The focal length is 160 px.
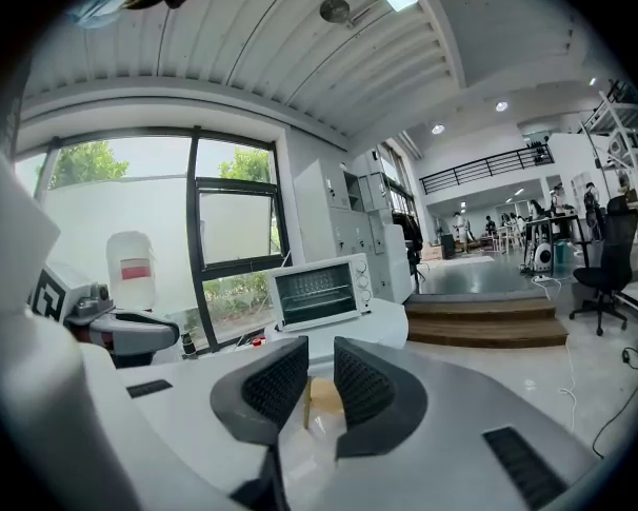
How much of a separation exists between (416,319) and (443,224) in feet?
17.969

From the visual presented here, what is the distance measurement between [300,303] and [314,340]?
189 mm

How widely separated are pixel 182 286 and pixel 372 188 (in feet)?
6.629

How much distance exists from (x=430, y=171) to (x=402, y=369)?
24.822ft

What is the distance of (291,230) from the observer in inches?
65.90

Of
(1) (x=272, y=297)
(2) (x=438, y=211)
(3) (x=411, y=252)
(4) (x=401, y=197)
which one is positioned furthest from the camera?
(2) (x=438, y=211)

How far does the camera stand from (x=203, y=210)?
4.312 ft

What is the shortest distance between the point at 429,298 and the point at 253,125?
3028 mm

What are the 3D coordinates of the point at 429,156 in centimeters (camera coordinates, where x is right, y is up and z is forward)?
(436.9, 398.1, 501.1)

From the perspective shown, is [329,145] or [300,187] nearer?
[300,187]

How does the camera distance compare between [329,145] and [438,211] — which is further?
[438,211]

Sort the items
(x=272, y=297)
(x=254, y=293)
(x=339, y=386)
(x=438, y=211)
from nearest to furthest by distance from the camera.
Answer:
1. (x=339, y=386)
2. (x=272, y=297)
3. (x=254, y=293)
4. (x=438, y=211)

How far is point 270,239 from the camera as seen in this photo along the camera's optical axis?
1760 mm

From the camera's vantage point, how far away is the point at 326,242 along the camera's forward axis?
1287 millimetres

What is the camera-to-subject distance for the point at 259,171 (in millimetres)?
1723

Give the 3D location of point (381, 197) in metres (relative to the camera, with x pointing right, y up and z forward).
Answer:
(0.650, 0.605, 1.541)

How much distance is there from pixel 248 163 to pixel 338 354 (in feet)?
6.880

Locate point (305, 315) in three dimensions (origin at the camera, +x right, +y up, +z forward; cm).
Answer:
(-5.7, -25.8, 65.6)

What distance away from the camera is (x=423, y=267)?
3.708 m

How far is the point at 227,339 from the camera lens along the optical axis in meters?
1.250

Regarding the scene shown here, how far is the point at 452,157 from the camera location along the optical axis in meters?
4.372

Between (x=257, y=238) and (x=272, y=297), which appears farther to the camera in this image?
(x=257, y=238)

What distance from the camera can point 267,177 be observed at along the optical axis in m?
1.792
